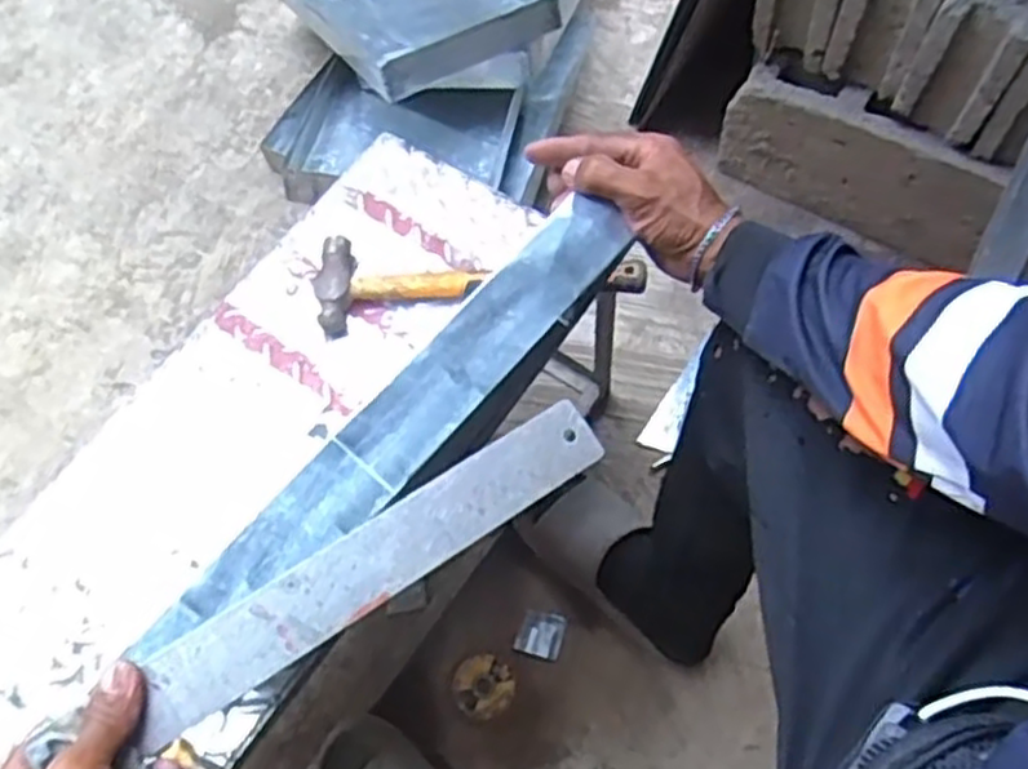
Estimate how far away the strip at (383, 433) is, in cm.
53.3
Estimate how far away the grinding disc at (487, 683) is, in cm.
99.1
